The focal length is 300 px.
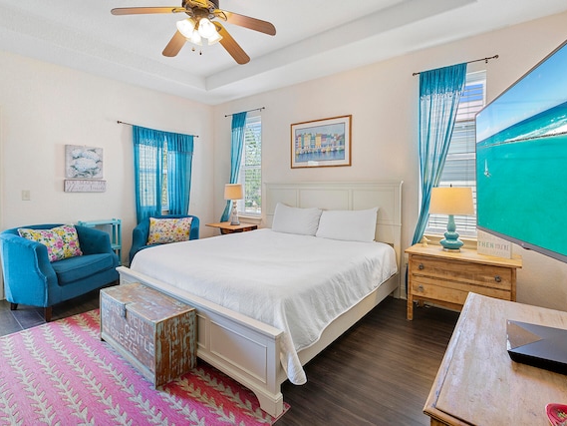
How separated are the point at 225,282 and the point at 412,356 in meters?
1.50

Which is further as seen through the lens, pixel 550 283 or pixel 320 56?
pixel 320 56

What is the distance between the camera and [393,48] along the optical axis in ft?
10.5

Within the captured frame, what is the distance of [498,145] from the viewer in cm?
119

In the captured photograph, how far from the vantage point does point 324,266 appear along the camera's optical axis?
2238mm

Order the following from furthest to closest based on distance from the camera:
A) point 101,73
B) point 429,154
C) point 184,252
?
point 101,73
point 429,154
point 184,252

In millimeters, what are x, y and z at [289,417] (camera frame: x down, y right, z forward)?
(1123, 31, 1644)

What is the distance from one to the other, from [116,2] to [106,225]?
271cm

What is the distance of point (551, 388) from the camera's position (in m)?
0.75

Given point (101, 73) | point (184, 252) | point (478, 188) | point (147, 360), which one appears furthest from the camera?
point (101, 73)

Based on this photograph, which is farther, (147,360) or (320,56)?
(320,56)

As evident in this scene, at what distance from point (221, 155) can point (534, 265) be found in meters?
4.51

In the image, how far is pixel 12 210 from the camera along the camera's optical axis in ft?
10.8

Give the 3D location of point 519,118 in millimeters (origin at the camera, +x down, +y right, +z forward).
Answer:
(-318, 793, 1023)

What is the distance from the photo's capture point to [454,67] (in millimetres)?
3010

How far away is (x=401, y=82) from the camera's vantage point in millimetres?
3390

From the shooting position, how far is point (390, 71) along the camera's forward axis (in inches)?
136

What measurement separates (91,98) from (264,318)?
384 centimetres

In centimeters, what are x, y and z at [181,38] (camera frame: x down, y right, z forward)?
(-148, -86, 252)

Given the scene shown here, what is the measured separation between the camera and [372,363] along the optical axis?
2157mm

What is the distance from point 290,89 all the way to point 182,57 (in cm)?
151

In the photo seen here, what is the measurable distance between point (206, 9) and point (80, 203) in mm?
2979

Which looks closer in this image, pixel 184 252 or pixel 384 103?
pixel 184 252
